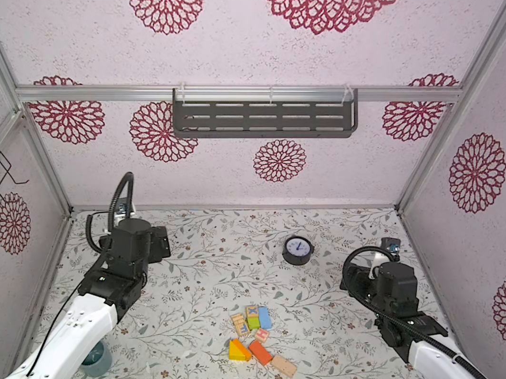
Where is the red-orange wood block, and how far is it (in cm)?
(257, 349), 91.4 cm
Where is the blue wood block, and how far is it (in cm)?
(265, 321), 95.5 cm
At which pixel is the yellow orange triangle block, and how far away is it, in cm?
(237, 352), 88.5 cm
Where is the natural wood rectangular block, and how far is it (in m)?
(280, 363), 0.886 m
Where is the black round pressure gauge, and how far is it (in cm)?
(297, 250), 108.6 cm
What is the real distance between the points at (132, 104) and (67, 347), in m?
0.73
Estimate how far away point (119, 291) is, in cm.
55.9
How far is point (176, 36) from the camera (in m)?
0.85
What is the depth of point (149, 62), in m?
0.90
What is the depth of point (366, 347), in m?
0.92
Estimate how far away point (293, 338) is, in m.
0.93
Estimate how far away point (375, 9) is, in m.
0.82
